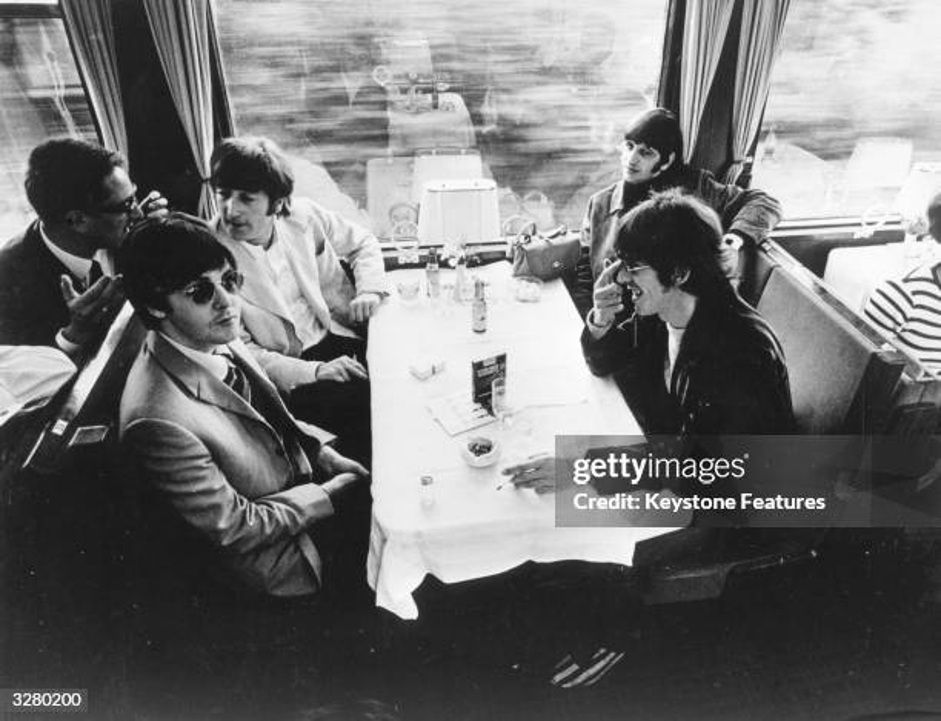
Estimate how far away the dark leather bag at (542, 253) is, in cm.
285.9
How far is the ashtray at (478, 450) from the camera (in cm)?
188.8
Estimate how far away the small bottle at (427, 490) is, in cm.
179.3
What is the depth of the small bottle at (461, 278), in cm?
273.8
